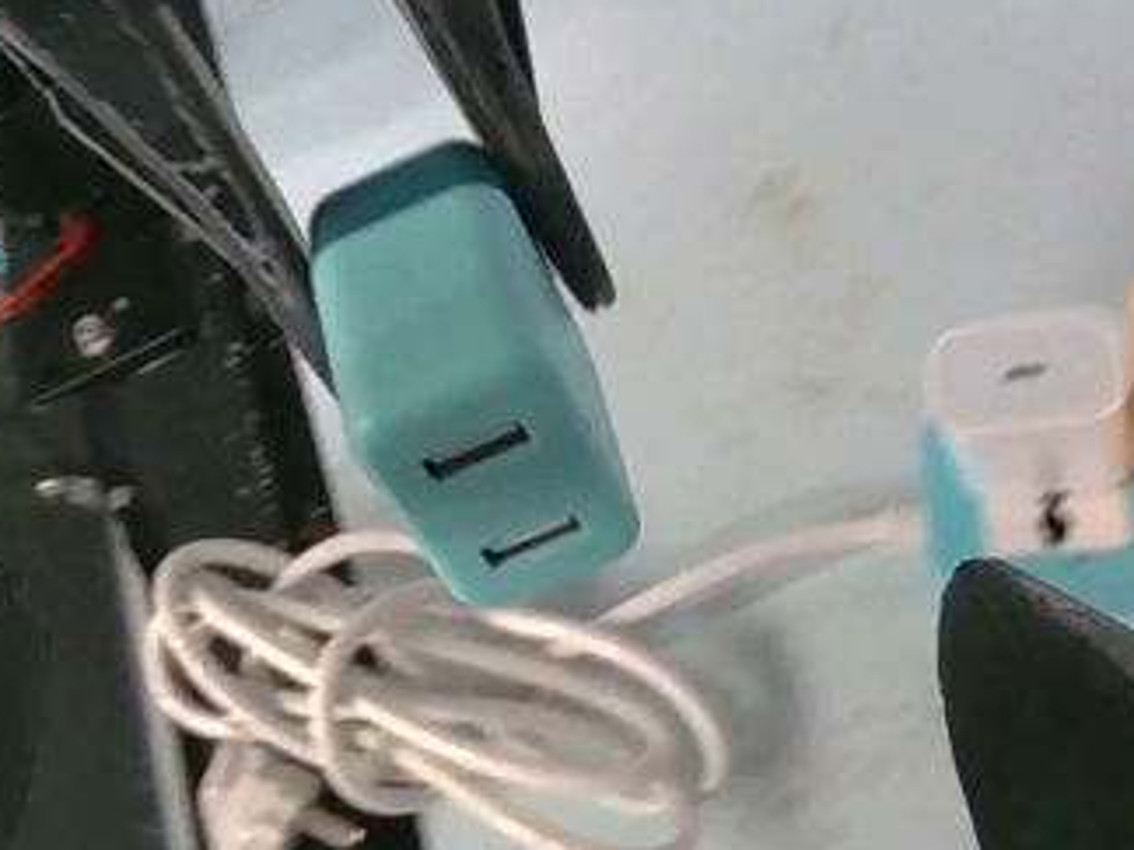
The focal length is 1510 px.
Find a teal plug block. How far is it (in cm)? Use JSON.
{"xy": [453, 337], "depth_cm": 16.9}
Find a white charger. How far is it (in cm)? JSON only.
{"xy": [1030, 376], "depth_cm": 33.8}
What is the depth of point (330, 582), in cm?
43.3
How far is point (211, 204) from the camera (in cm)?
18.6
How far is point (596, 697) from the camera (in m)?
0.402
